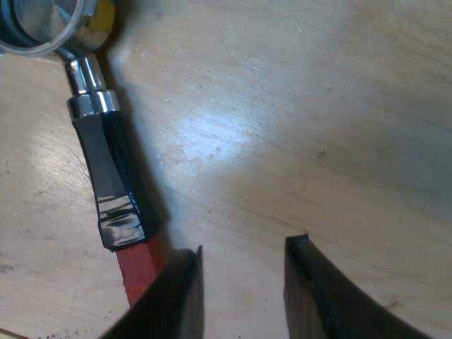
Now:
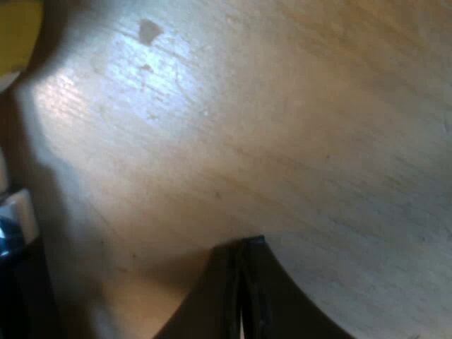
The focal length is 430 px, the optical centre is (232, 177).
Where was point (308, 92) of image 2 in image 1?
[231, 25]
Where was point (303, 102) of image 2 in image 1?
[230, 30]
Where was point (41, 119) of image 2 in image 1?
[120, 62]
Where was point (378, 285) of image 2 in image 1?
[292, 121]
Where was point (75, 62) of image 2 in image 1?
[132, 33]
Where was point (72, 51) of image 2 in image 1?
[131, 29]
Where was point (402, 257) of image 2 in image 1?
[299, 102]
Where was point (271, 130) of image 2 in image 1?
[219, 46]
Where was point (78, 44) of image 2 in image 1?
[132, 25]
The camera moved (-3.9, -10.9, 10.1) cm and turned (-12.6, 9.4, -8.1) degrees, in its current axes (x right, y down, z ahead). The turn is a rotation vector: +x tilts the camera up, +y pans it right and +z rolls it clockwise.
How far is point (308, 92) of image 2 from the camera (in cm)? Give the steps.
In image 1: (231, 25)
Lens distortion: small
Corrected for the turn = (231, 25) rotated by (12.6, -9.4, 8.1) degrees = (187, -98)
Parallax in y = -98 − 92 = -190 px
Pixels from centre = -98 − 177 = -275 px
Depth = (focal length × move down − pixels from centre × move ahead) ÷ parallax = (430 × (-10.9) − (-275) × 10.1) ÷ (-190) = (-4687 − (-2777.5)) ÷ (-190) = -1909.5 ÷ (-190) = 10.1 cm
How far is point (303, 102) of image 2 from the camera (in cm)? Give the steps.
In image 1: (230, 30)
Lens distortion: small
Corrected for the turn = (230, 30) rotated by (12.6, -9.4, 8.1) degrees = (185, -92)
Parallax in y = -92 − 102 = -194 px
Pixels from centre = -92 − 177 = -269 px
Depth = (focal length × move down − pixels from centre × move ahead) ÷ parallax = (430 × (-10.9) − (-269) × 10.1) ÷ (-194) = (-4687 − (-2716.9)) ÷ (-194) = -1970.1 ÷ (-194) = 10.2 cm
